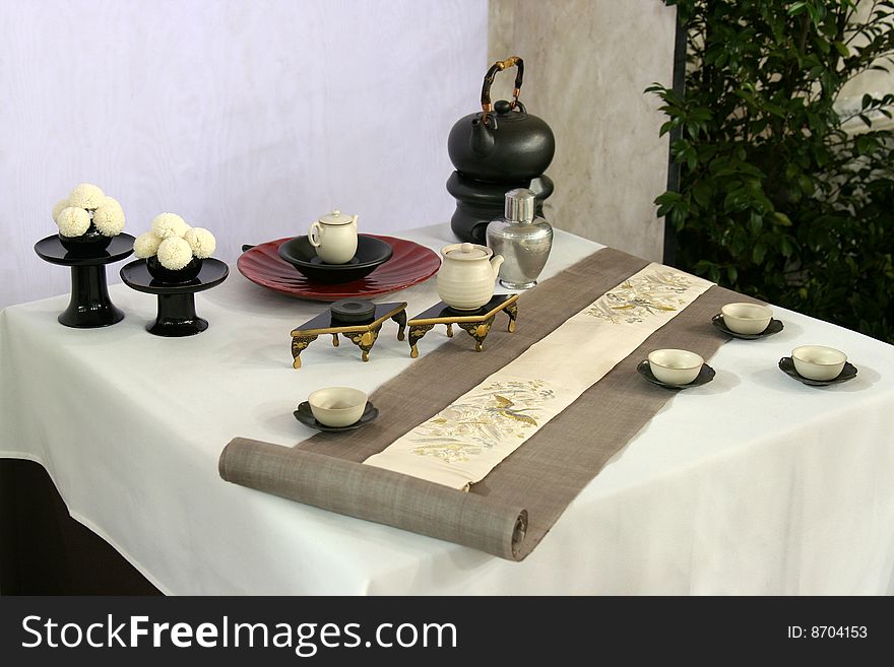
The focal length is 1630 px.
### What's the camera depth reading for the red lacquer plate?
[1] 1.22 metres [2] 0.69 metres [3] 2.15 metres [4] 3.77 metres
[3] 2.15 metres

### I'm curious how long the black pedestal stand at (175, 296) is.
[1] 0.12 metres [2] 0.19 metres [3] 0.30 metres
[1] 0.12 metres

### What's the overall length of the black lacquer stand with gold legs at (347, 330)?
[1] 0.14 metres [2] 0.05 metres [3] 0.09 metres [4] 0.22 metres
[1] 0.14 metres

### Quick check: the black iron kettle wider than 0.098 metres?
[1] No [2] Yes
[2] Yes

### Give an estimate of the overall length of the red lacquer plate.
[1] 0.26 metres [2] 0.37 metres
[1] 0.26 metres

